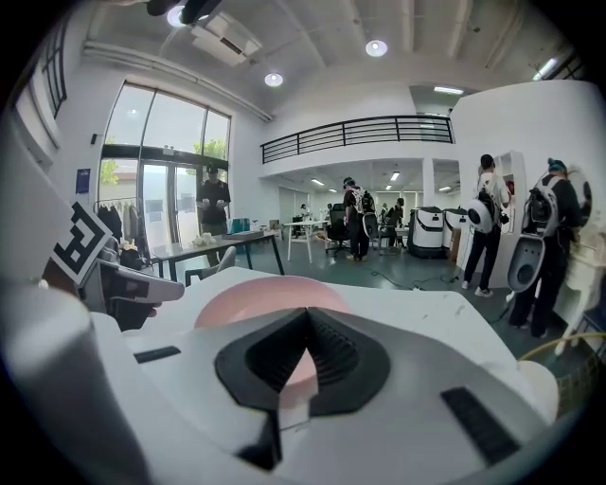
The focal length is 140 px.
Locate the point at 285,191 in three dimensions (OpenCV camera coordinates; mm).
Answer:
(-1058, -2137, 6165)

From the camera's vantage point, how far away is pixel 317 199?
6.57 meters

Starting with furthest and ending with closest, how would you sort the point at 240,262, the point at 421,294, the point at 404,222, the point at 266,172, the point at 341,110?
the point at 404,222, the point at 266,172, the point at 341,110, the point at 240,262, the point at 421,294

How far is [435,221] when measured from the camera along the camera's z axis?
223.7 centimetres

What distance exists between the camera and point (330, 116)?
3442 mm

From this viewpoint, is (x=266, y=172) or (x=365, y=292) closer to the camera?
(x=365, y=292)

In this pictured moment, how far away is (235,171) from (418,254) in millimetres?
5262

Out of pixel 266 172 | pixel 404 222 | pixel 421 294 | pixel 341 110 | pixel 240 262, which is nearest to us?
pixel 421 294

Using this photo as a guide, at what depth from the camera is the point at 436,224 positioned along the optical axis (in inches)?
88.15

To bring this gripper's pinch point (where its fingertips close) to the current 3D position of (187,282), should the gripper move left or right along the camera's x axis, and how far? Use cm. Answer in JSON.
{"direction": "left", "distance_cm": 71.6}

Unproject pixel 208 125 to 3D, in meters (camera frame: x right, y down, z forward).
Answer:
(-2.951, -3.356, 3.011)

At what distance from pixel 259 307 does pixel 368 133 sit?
4.49 m

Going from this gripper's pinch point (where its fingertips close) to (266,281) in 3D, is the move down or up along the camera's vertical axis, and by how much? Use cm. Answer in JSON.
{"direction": "down", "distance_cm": 4.2}

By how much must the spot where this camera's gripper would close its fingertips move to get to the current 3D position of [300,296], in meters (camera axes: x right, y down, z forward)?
(-0.012, 0.071, 0.194)

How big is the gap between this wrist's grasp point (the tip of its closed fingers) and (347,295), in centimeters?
24.1

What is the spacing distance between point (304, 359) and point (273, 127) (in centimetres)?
610.0

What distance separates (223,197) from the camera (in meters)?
1.89

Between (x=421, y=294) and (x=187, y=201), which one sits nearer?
(x=421, y=294)

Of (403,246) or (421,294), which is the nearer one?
(421,294)

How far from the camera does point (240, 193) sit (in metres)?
4.12

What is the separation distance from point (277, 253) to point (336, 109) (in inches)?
178.05

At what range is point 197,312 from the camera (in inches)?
9.04

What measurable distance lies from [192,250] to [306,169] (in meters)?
4.03

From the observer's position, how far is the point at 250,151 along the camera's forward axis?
13.874ft

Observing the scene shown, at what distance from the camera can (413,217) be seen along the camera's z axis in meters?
2.66

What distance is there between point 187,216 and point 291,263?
3.00m

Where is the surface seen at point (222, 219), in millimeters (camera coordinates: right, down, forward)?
(-1304, -304, 1937)
